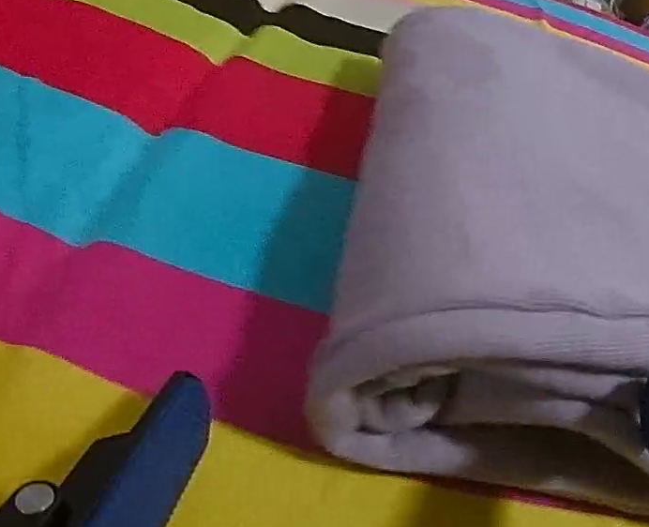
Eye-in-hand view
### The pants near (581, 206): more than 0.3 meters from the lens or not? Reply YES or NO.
NO.

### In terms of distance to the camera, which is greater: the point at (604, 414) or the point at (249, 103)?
The point at (249, 103).

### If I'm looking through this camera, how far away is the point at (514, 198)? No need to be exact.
About 0.13 meters.

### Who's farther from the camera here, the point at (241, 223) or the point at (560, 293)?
The point at (241, 223).

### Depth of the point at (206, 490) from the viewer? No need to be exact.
About 0.12 meters.

